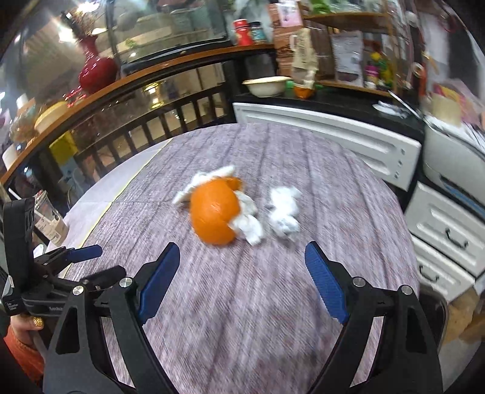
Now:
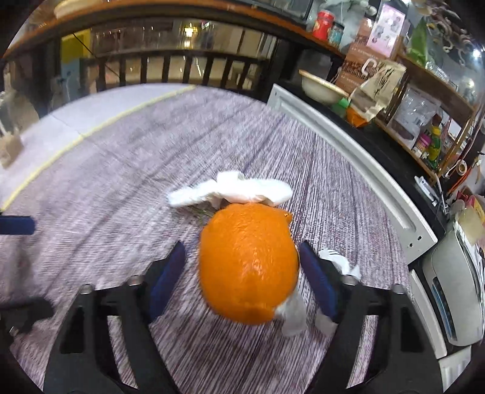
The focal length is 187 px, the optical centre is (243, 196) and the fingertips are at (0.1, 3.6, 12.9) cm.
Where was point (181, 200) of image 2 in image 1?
[177, 199]
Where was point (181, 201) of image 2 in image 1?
[177, 200]
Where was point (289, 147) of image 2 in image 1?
[246, 144]
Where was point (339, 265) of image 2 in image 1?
[278, 191]
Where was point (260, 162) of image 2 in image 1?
[226, 164]
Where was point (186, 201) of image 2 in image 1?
[179, 198]
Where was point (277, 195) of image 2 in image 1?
[223, 172]
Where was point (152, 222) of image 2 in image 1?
[169, 220]
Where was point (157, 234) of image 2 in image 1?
[173, 224]
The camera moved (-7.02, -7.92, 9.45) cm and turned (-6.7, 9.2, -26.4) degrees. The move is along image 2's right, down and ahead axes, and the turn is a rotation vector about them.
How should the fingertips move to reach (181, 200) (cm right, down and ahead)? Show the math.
Match in image 1: (177, 199)
Lens distortion: small
With the camera's turn undone = (177, 199) rotated by (6.7, -9.2, 26.4) degrees = (152, 138)
Parallax in y = 138 - 200 = -62 px
Pixels from centre = 138 - 196 = -58 px
Depth = (focal length * move down - pixels from centre * move ahead) / parallax = (187 * (-7.92) - (-58) * 9.45) / (-62) = (-1481.04 - (-548.1)) / (-62) = -932.94 / (-62) = 15.0 cm
Right of the camera ≈ -5.2 cm
Down from the camera ≈ 0.4 cm
Offset = (right, down, depth) - fingertips = (-5.2, 0.4, 15.0) - (0.1, 3.6, 12.9) = (-5.3, -3.2, 2.1) cm
Between the fingers? no
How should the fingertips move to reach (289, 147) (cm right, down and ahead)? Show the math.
Match in image 1: (246, 144)
Lens distortion: small
With the camera's turn undone = (246, 144) rotated by (6.7, -9.2, 26.4) degrees = (245, 120)
Parallax in x = 245 - 289 = -44 px
Pixels from centre = 245 - 243 = 2 px
Depth = (focal length * move right - pixels from centre * move ahead) / parallax = (187 * (-7.02) - 2 * 9.45) / (-44) = (-1312.74 - 18.9) / (-44) = -1331.64 / (-44) = 30.3 cm
Right of the camera ≈ 7.8 cm
Down from the camera ≈ -8.3 cm
Offset = (right, down, depth) - fingertips = (7.8, -8.3, 30.3) - (0.1, 3.6, 12.9) = (7.7, -11.9, 17.4) cm
Between the fingers? no
